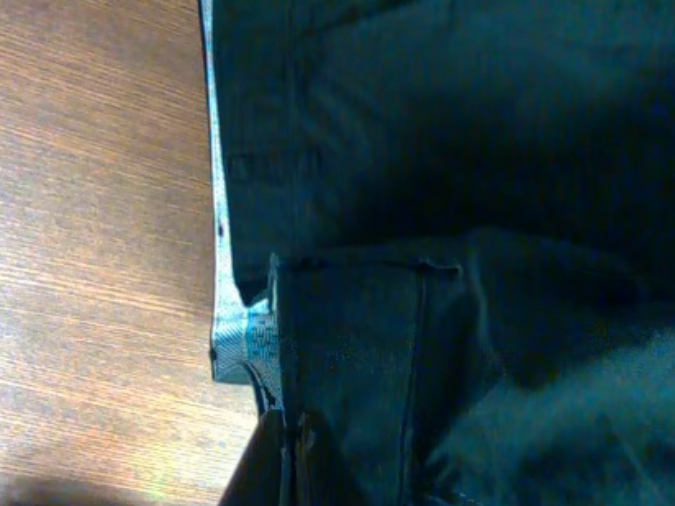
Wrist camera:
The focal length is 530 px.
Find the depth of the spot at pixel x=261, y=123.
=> ~27.9 cm
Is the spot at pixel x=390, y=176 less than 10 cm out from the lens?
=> No
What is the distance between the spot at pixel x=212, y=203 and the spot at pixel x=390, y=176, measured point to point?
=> ~10.0 cm
